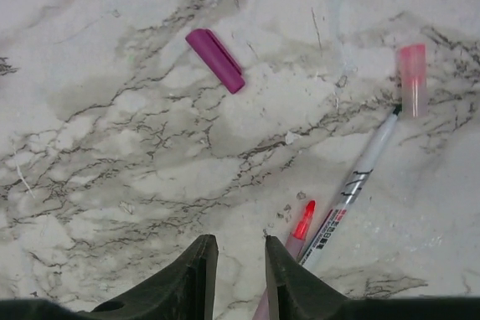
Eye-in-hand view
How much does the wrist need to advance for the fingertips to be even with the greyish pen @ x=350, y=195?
Approx. 5.2 centimeters.

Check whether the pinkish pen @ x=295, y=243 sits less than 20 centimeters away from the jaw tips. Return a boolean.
True

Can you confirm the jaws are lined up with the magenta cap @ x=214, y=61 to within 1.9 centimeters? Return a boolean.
False

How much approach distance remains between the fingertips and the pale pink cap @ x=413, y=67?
The pale pink cap @ x=413, y=67: 9.6 centimeters.

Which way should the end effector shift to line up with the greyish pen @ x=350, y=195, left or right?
The greyish pen @ x=350, y=195? right.

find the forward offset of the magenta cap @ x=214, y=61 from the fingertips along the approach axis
About 10.4 centimeters along the axis.

